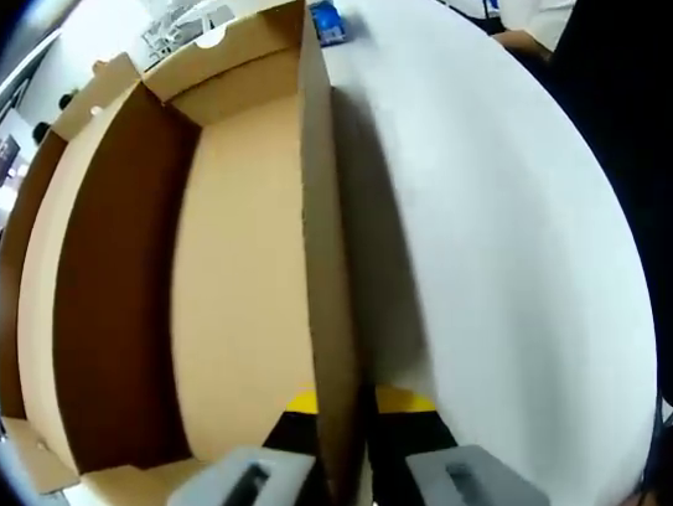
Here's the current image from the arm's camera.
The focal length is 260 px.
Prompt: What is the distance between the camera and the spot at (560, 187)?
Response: 131 mm.

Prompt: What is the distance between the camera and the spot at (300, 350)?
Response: 137 mm.

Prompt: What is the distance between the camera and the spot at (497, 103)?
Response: 165 mm.

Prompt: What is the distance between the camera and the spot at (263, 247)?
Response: 163 mm.

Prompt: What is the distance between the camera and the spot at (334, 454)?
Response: 61 mm.

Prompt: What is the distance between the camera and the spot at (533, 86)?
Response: 167 mm.

